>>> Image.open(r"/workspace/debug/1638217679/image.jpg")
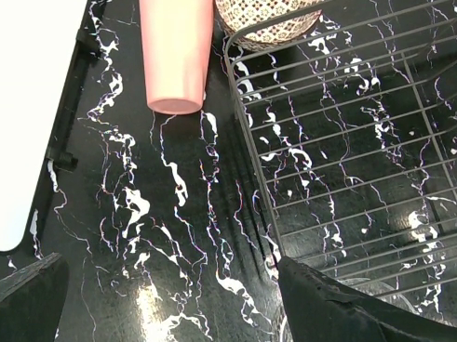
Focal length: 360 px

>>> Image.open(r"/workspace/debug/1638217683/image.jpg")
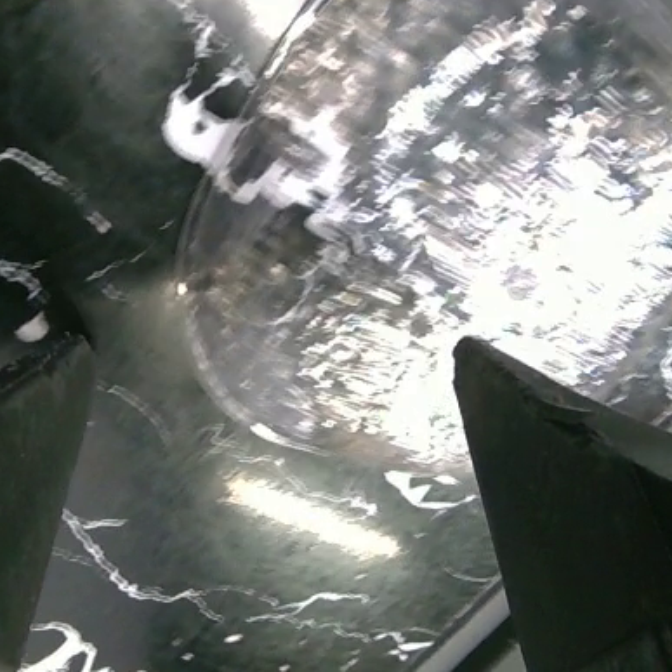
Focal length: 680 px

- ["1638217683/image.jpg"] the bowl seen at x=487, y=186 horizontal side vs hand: Right.
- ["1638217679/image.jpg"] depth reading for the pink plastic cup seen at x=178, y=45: 368 millimetres.
